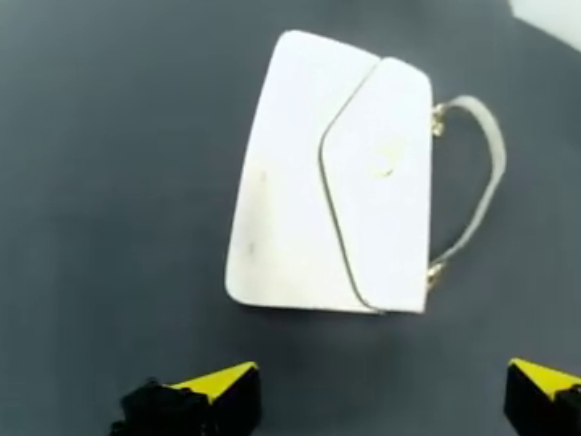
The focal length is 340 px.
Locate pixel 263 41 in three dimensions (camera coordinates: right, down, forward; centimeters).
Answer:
(-3.5, -17.2, 30.8)

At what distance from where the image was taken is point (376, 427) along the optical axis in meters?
0.23

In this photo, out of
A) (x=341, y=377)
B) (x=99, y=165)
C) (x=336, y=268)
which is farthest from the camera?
(x=99, y=165)

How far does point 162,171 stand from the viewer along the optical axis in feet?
0.88

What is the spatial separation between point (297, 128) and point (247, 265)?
0.09 m

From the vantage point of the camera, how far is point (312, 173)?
214 mm

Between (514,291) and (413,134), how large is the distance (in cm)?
17.9

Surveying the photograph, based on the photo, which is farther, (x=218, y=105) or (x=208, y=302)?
(x=218, y=105)

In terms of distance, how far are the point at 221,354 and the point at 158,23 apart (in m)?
0.33

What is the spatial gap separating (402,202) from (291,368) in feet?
0.48

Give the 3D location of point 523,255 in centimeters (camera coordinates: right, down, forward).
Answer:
(22.2, 3.5, 27.3)

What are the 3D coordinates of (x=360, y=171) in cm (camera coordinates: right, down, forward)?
(4.4, -3.0, 21.5)

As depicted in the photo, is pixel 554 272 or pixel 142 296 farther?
pixel 554 272

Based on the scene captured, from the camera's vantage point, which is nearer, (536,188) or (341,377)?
(341,377)

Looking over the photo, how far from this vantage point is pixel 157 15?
0.31 m

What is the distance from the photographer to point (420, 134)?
8.97 inches

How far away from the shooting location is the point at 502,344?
25.1 cm

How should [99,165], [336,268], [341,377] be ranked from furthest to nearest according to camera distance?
[99,165] → [341,377] → [336,268]

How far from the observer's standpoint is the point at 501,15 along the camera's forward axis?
36.1cm

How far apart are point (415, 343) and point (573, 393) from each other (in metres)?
0.20

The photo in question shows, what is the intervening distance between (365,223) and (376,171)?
3.6 cm

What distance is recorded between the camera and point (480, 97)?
12.36 inches

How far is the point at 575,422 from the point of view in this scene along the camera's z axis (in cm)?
4.7
